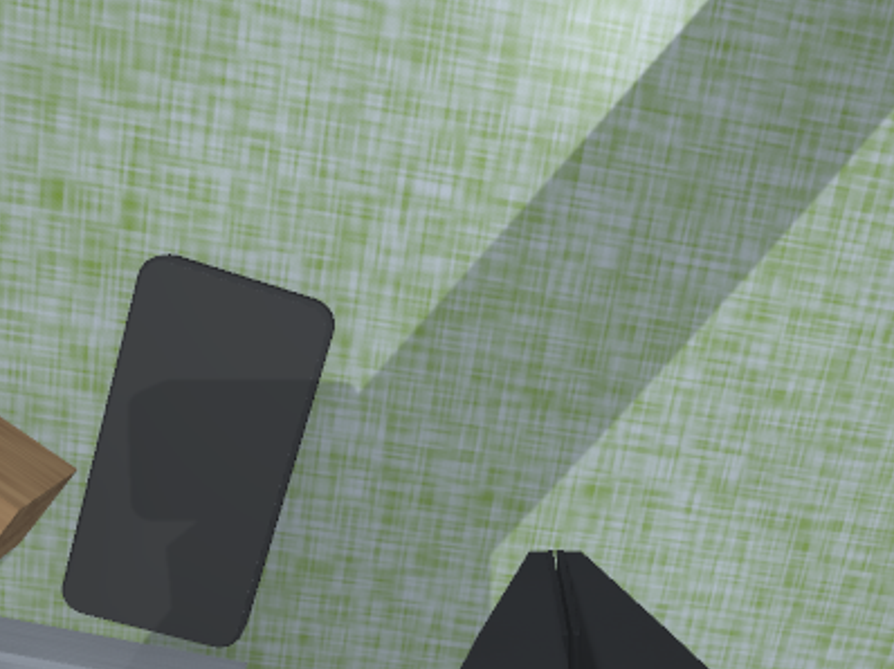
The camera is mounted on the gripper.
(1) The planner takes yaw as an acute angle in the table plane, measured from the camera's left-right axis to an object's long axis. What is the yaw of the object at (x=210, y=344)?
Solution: 72 degrees
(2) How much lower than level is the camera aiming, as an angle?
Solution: 79 degrees
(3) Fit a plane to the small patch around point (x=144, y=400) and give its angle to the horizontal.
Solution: 0 degrees
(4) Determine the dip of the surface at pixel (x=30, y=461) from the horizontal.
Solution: 90 degrees
